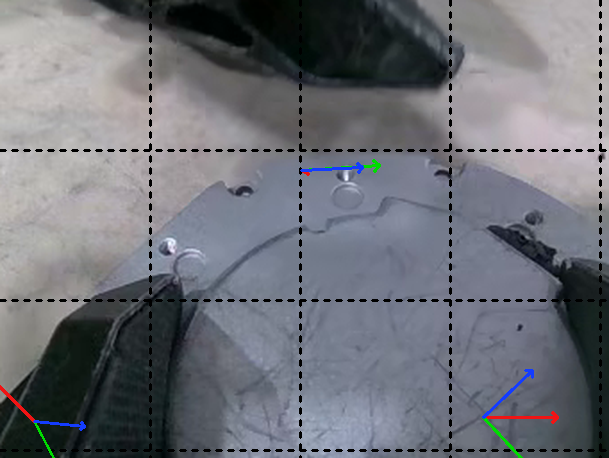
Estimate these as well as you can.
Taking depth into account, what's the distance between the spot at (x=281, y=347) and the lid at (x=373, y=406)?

15 mm

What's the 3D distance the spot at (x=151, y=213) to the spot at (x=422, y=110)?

71 mm

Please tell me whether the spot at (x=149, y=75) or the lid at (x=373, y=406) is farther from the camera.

the spot at (x=149, y=75)

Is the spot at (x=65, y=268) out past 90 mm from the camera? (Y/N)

Y

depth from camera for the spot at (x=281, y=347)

97 mm

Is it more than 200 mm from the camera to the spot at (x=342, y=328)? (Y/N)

N

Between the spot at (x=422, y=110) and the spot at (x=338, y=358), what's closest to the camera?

the spot at (x=338, y=358)

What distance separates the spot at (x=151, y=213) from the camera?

157 mm

